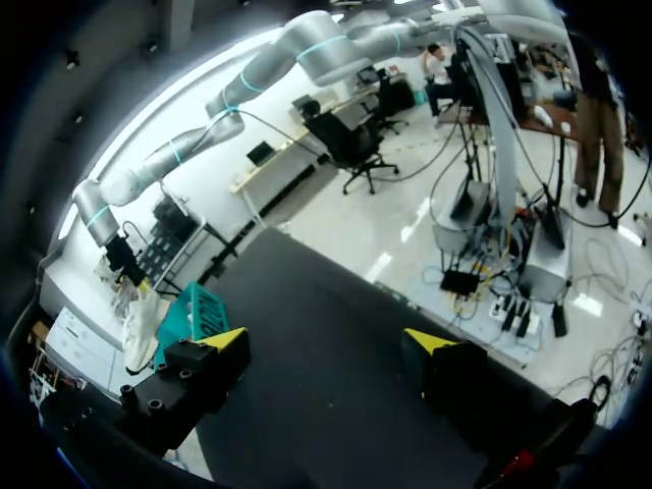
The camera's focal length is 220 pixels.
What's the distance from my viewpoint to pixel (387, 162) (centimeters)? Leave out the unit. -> 238
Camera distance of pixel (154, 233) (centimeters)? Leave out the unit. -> 210
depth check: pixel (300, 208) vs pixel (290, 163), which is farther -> pixel (290, 163)
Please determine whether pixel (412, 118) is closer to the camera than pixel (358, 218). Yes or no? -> no
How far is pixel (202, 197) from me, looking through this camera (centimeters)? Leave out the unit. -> 262
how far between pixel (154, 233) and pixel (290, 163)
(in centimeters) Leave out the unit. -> 234
